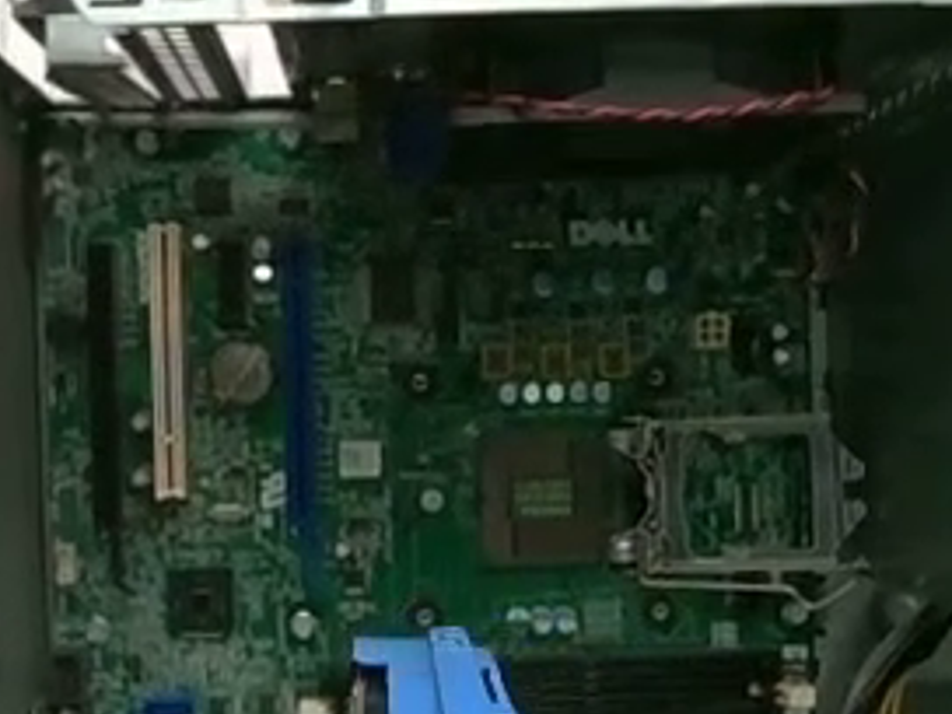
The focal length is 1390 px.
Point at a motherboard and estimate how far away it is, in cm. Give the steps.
Location: (358, 400)
Opposite edges: (51, 499), (842, 483)
Apparent size = √((842 − 51)² + (499 − 483)²) = 791 px
Actual size ≈ 24.5 cm
Depth = focal length × actual size ÷ apparent size = 1390 × 24.5 ÷ 791 = 43.1 cm
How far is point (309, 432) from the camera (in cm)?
43.5
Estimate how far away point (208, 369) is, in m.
0.436
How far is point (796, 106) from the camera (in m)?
0.294
